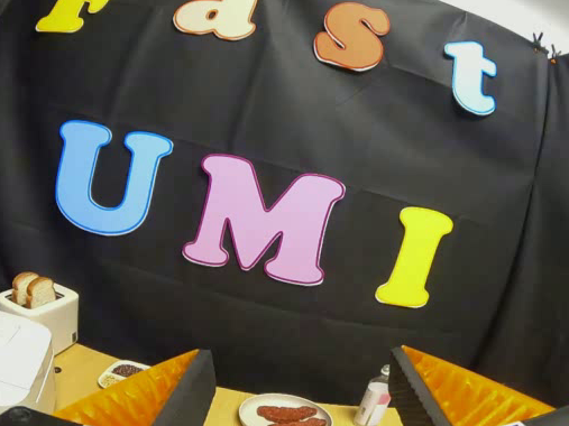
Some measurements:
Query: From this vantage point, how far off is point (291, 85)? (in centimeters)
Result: 89.0
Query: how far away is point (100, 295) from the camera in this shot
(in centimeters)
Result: 87.0
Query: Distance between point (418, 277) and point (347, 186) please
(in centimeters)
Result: 34.5
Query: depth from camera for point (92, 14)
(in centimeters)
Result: 80.7
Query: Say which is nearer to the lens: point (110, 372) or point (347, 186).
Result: point (110, 372)
